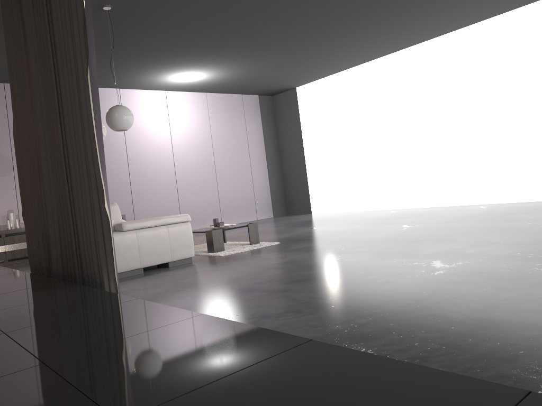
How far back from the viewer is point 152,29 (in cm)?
626

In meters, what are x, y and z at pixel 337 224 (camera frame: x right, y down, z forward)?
(1.07, 0.71, 7.49)

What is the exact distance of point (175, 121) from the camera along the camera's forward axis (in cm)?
988

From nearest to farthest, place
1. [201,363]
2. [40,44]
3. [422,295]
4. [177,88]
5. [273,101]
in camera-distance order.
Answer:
[201,363] < [422,295] < [40,44] < [177,88] < [273,101]

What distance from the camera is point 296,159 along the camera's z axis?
11261 millimetres

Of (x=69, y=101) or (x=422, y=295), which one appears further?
(x=69, y=101)

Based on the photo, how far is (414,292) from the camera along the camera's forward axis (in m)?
2.68

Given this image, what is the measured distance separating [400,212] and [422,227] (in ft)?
8.84

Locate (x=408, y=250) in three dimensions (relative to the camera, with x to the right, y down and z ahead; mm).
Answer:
(1221, 627, 4167)

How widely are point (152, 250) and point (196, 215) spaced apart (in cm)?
523

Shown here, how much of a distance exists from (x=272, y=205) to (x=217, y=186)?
1647mm

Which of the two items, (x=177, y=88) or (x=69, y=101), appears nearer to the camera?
(x=69, y=101)

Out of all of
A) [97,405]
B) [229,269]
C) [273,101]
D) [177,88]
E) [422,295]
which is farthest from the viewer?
[273,101]

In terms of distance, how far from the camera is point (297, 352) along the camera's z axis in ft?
3.61

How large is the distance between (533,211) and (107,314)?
576 cm

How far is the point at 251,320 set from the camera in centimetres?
253

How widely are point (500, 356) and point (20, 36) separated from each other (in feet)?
12.4

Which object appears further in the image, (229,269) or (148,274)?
(148,274)

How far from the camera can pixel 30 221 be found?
3820mm

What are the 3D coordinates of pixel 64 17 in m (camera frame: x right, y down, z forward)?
(-1.24, -0.98, 2.83)

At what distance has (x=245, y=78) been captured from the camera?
31.4 ft

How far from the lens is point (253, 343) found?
1201mm

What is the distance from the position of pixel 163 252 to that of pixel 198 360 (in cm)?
385
